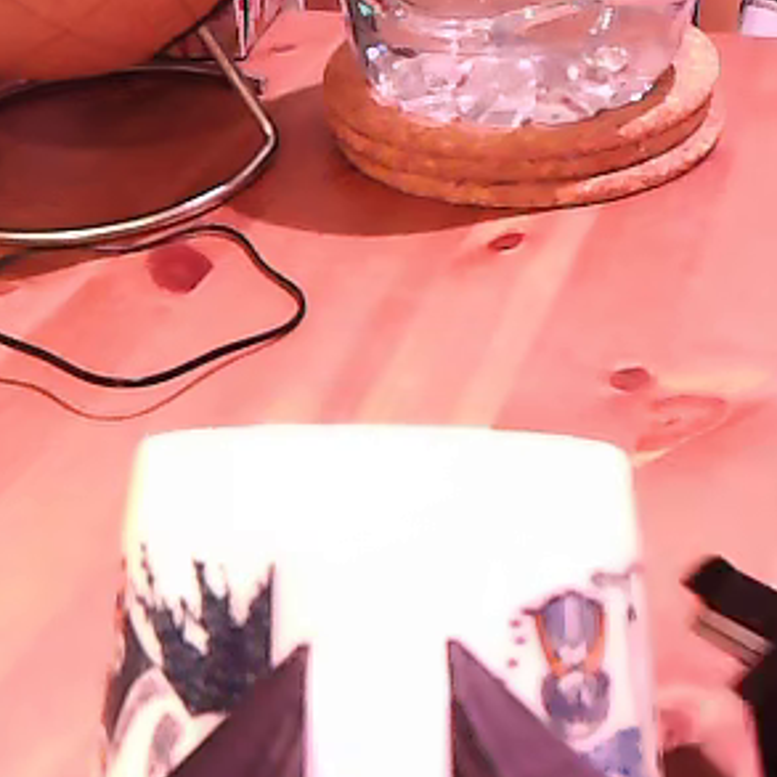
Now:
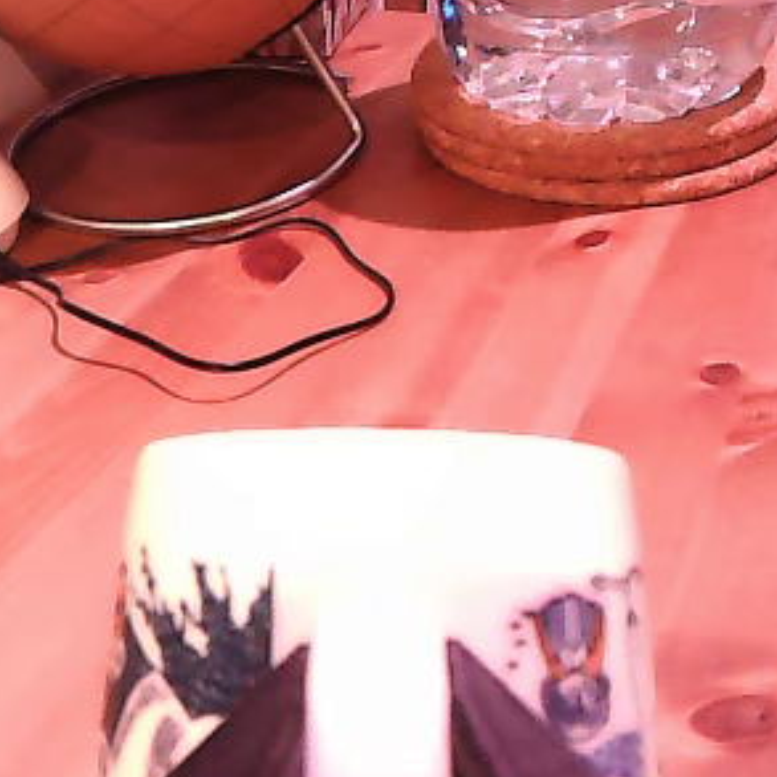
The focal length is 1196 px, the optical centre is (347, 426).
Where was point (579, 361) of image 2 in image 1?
[491, 368]
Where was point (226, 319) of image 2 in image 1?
[133, 331]
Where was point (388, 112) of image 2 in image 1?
[300, 115]
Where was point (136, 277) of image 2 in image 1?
[40, 288]
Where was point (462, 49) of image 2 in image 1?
[373, 50]
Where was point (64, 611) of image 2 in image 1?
out of view
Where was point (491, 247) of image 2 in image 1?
[405, 252]
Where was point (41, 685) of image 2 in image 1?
out of view
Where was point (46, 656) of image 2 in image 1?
out of view
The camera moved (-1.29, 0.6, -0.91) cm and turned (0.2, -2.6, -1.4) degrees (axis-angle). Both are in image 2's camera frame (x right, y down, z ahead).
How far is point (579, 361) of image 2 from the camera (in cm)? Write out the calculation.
In image 1: (491, 368)
Lens distortion: small
Corrected for the turn = (491, 368) rotated by (-0.2, 2.6, 1.4) degrees = (548, 376)
Parallax in x = 548 − 579 = -31 px
Pixels from centre = 548 − 347 = 201 px
Depth = (focal length × move right − pixels from centre × move ahead) ÷ parallax = (1196 × (-1.29) − 201 × (-0.91)) ÷ (-31) = (-1542.84 − (-182.91)) ÷ (-31) = -1359.93 ÷ (-31) = 43.9 cm
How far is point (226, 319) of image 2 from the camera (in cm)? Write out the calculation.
In image 1: (133, 331)
Lens distortion: small
Corrected for the turn = (133, 331) rotated by (-0.2, 2.6, 1.4) degrees = (191, 331)
Parallax in x = 191 − 226 = -35 px
Pixels from centre = 191 − 347 = -156 px
Depth = (focal length × move right − pixels from centre × move ahead) ÷ parallax = (1196 × (-1.29) − (-156) × (-0.91)) ÷ (-35) = (-1542.84 − 141.96) ÷ (-35) = -1684.8 ÷ (-35) = 48.1 cm
